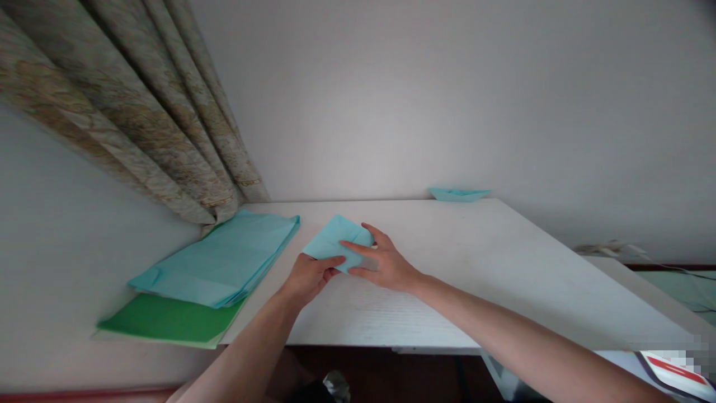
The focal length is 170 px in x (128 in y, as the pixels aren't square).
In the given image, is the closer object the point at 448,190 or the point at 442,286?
the point at 442,286

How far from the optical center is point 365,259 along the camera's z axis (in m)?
0.326

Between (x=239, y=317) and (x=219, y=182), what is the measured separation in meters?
0.350

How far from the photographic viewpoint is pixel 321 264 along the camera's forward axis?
289 millimetres

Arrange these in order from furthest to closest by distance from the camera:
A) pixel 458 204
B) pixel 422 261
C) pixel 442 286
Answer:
1. pixel 458 204
2. pixel 422 261
3. pixel 442 286

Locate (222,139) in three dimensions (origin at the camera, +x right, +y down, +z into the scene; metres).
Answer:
(-0.309, -0.178, 0.411)

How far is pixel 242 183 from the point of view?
54.3 centimetres

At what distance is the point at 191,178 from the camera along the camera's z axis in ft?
1.212

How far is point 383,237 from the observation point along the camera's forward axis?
333mm

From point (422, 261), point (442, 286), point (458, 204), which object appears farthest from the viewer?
point (458, 204)

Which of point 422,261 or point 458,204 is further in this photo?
point 458,204

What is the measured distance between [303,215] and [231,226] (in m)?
0.205

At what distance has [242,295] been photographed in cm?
31.9

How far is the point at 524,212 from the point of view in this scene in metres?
0.647

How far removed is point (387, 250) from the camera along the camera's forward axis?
310mm

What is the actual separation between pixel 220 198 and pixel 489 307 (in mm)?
592

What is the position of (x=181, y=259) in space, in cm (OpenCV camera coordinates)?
(-39.0, 19.1, 39.4)

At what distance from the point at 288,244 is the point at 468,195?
595 mm

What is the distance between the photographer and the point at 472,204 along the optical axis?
0.555 meters

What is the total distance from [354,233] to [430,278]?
0.515 ft

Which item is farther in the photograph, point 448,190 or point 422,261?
point 448,190

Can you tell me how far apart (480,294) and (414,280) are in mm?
143

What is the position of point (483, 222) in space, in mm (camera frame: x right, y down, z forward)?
(348, 95, 463)
